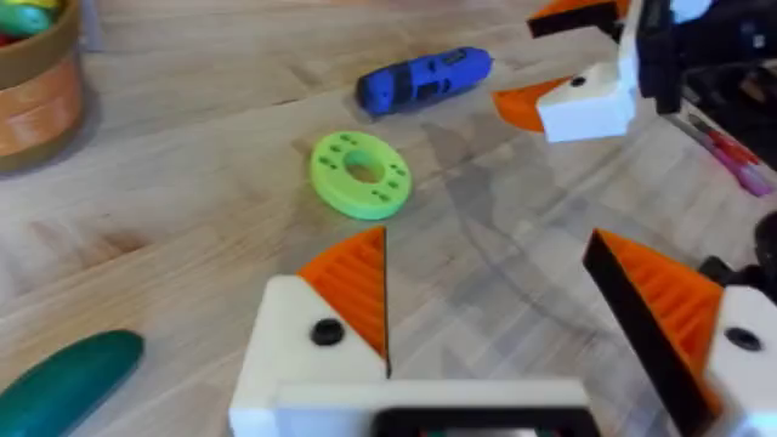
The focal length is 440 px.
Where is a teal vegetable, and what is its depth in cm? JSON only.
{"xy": [63, 387], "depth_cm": 21.3}
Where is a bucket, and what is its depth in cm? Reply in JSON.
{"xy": [41, 83], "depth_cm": 25.3}
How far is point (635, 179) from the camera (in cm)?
58.1
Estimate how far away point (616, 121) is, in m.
0.292
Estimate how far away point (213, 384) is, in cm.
26.0
